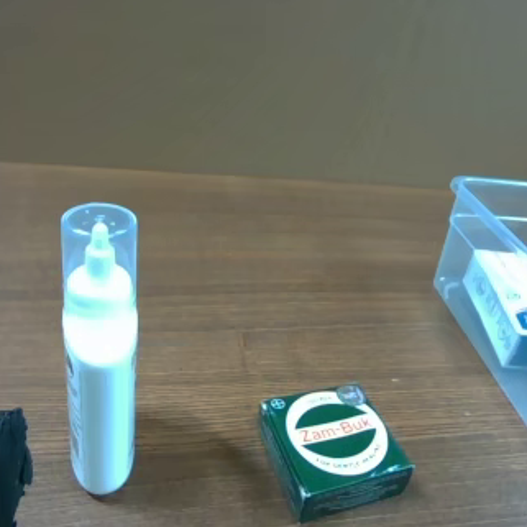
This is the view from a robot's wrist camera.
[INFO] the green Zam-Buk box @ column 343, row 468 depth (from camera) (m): 0.27
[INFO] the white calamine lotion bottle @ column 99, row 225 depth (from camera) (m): 0.21
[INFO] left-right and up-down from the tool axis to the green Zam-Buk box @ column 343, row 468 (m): right: 0.03 / down: 0.14
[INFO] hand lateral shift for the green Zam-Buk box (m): right: 0.03
